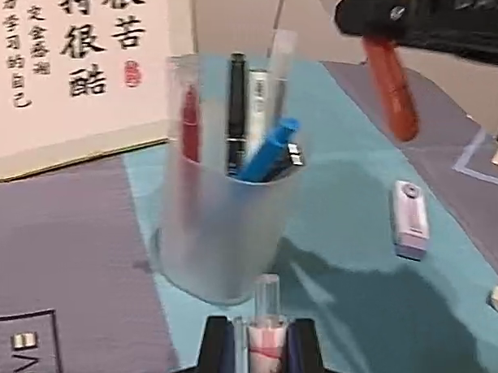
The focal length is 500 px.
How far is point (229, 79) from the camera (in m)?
0.264
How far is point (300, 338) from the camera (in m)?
0.109
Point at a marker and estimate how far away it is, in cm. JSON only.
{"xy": [270, 152], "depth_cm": 20.8}
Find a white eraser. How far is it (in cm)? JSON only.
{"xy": [410, 225], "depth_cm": 35.8}
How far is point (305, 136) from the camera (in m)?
0.444
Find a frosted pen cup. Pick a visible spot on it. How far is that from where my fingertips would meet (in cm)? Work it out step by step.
Where the fingertips would meet: at (265, 337), depth ≈ 13.1 cm
Frosted pen cup: at (221, 225), depth ≈ 24.6 cm
Forward = object depth − fingertip depth = 24.6 − 13.1 = 11.5 cm
Right of the fingertips ≈ -2.2 cm
Down from the fingertips ≈ -2.6 cm
Distance = √(forward² + right² + down²) = √(11.5² + (-2.2)² + (-2.6)²) = 12.0 cm
